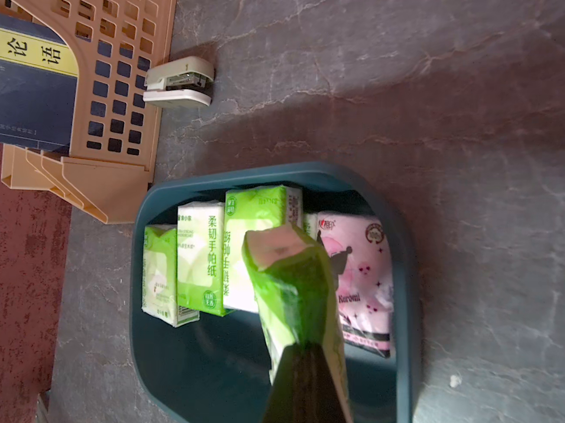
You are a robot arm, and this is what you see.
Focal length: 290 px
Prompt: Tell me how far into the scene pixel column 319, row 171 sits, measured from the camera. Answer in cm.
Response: It's about 14.7 centimeters away.

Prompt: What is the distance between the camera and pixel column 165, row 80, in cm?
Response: 33.1 centimeters from the camera.

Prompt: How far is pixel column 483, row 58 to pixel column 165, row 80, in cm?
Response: ~30.8 centimeters

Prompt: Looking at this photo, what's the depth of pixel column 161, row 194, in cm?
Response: Approximately 25.5 centimeters.

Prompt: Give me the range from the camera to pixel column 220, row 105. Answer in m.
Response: Pixel column 220, row 105 sits about 0.305 meters away.

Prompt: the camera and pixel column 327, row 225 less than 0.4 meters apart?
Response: Yes.

